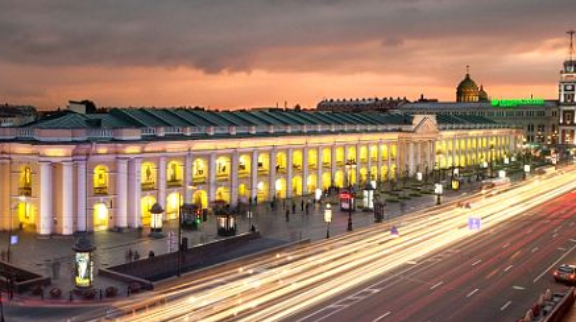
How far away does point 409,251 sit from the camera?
51.5m

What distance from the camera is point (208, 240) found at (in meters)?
53.0

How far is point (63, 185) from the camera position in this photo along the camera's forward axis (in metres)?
54.8

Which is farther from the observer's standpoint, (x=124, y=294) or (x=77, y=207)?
(x=77, y=207)

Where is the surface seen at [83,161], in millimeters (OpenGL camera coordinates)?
(-18356, 10, -55319)

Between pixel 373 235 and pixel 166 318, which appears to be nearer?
pixel 166 318

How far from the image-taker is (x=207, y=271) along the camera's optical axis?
41.7 m

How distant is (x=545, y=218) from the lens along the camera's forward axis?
73207 millimetres

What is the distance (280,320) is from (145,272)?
1361cm

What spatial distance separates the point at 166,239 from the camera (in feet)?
175

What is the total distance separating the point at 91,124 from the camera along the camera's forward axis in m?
60.7

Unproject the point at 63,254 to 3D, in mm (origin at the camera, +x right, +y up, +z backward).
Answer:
(-16990, -7025, -46004)

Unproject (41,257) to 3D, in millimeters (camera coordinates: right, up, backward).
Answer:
(-18140, -7103, -44365)

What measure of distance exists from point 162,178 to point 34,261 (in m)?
21.4

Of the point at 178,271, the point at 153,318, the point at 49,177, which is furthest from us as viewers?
the point at 49,177

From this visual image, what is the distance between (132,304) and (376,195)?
152 ft

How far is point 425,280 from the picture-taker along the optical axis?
137ft

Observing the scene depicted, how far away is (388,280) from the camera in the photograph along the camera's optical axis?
41326 mm

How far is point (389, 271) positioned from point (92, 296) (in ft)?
66.1

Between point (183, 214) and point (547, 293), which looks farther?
point (183, 214)

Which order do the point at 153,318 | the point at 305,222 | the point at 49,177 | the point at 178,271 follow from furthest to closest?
the point at 305,222 → the point at 49,177 → the point at 178,271 → the point at 153,318

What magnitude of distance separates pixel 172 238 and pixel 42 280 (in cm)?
1435

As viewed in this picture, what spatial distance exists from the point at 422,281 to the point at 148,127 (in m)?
33.2
